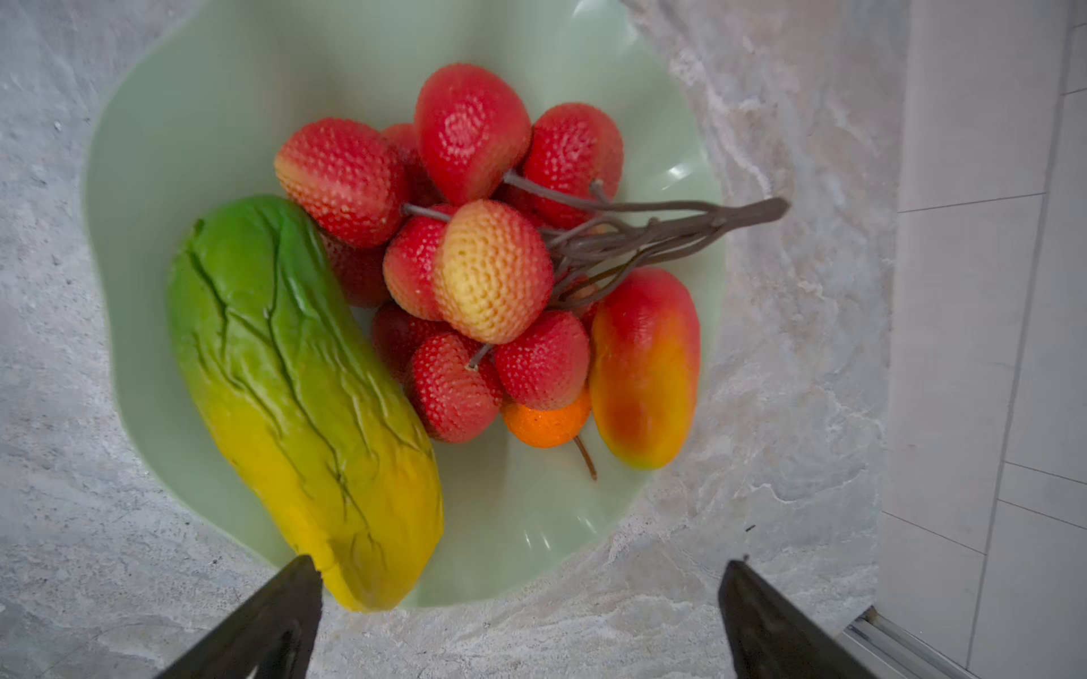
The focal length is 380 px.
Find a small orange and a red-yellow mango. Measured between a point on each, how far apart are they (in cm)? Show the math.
Small orange: pixel (541, 428), depth ~ 16.6 cm
Red-yellow mango: pixel (647, 335), depth ~ 14.9 cm
Difference in the image plane ~ 5.4 cm
Depth difference = 16.6 - 14.9 = 1.7 cm
Straight-line distance = sqrt(difference in the image plane**2 + depth difference**2) = sqrt(5.4**2 + 1.7**2) = 5.7 cm
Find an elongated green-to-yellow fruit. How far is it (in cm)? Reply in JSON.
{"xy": [311, 420], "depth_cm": 10.5}
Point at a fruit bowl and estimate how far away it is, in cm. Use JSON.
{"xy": [262, 67], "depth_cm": 11.2}
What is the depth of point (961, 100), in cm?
30.5
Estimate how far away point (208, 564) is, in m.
0.18
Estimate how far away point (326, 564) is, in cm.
11.0
